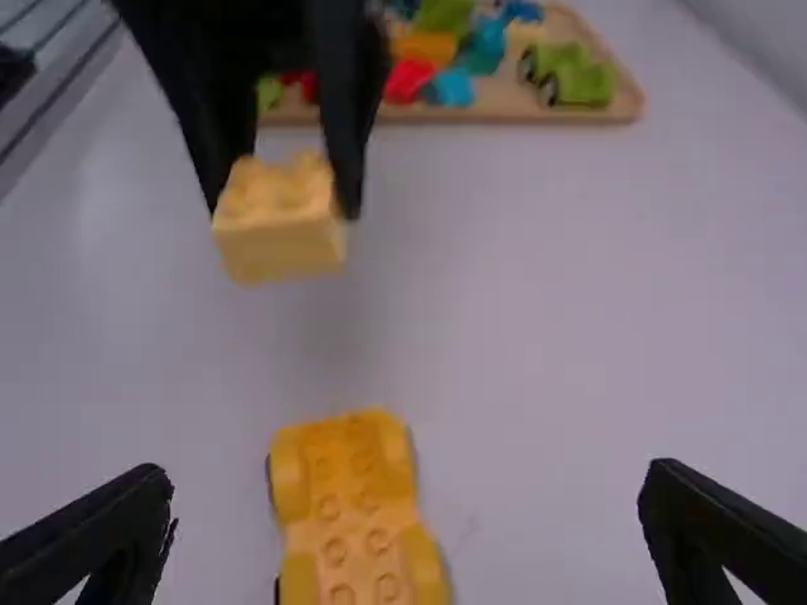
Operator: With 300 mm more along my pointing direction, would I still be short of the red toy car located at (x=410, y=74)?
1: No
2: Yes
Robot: 2
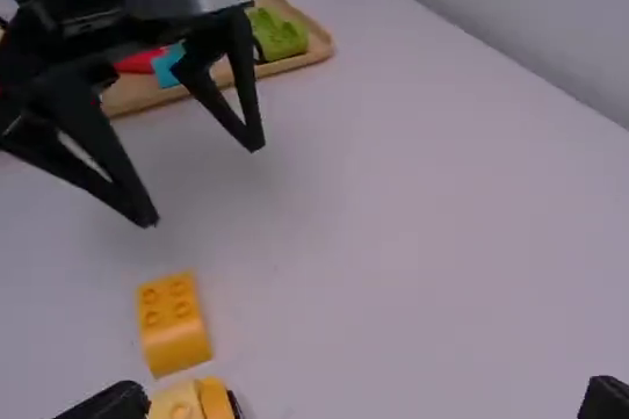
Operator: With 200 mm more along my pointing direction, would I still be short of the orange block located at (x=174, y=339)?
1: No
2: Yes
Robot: 1
